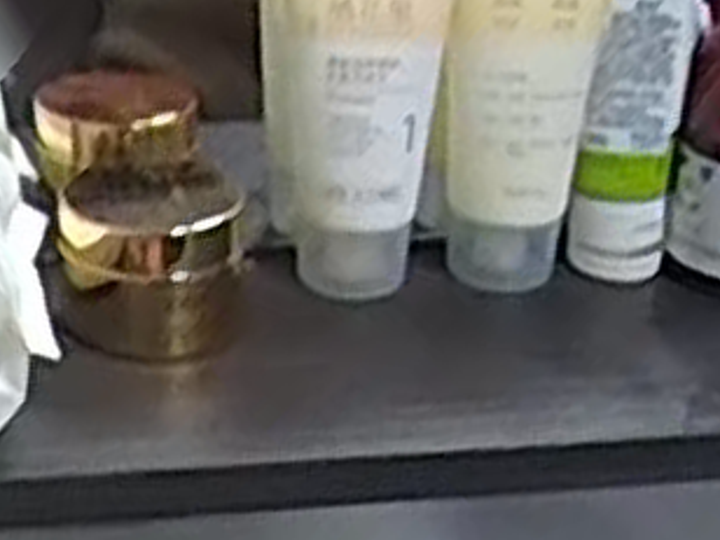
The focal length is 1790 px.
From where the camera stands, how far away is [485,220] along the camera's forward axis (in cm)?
52.9

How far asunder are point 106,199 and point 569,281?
0.143 m

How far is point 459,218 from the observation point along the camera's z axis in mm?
535

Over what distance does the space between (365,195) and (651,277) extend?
0.098 m

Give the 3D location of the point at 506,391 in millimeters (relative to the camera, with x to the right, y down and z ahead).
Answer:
(39, 33, 487)

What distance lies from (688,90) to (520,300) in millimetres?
78

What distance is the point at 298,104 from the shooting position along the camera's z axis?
506mm

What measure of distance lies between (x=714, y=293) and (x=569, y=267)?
4.4cm

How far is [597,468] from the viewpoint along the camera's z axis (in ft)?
1.534

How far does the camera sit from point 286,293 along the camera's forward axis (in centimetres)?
52.6

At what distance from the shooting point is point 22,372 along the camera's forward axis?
16.44 inches

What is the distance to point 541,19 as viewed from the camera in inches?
19.87

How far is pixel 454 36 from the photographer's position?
50.7 cm

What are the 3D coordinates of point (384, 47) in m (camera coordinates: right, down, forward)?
(0.007, -0.061, 0.497)

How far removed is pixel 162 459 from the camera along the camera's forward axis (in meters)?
0.432

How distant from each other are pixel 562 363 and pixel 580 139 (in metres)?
0.068

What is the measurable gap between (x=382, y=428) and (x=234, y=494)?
0.151ft

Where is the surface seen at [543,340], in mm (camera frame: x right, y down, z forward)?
(53, 20, 521)
